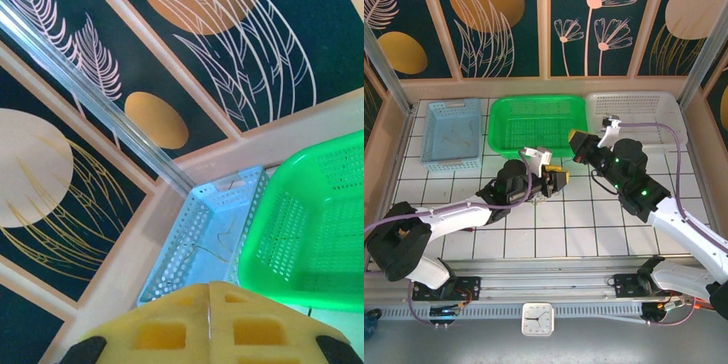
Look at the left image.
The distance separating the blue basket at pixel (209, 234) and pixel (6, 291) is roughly 42 cm.
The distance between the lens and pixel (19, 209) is 71 cm.
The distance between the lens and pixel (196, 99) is 71 cm.
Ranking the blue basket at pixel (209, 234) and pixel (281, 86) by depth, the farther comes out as the blue basket at pixel (209, 234).
